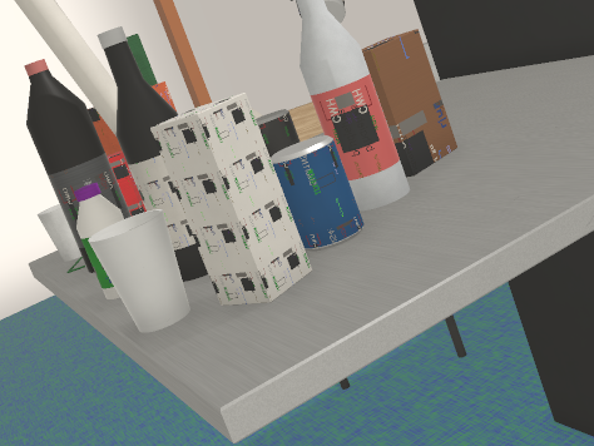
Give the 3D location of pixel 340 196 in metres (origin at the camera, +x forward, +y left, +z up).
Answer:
(0.887, -0.046, 0.029)

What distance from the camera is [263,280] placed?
78.9cm

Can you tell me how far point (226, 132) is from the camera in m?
0.774

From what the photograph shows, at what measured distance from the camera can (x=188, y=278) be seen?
0.979 m

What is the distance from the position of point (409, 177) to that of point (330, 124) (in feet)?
0.520

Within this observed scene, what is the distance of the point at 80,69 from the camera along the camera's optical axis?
3.481 feet

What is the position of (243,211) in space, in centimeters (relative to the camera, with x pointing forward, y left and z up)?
(78.0, 5.0, 1.1)

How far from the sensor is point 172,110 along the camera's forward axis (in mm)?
959

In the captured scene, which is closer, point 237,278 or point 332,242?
point 237,278

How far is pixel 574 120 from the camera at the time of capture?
1.044m

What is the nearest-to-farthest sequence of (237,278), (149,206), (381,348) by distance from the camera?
(381,348) → (237,278) → (149,206)

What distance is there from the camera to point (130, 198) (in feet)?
4.528

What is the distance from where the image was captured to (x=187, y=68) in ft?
8.985

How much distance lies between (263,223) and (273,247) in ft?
0.084

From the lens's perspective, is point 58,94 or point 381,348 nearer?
point 381,348

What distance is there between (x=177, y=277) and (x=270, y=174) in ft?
0.470

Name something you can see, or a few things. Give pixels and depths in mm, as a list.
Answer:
- box (410, 100): 1078 mm
- cup (143, 269): 818 mm
- bottle (346, 98): 954 mm

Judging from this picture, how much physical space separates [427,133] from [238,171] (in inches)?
15.61
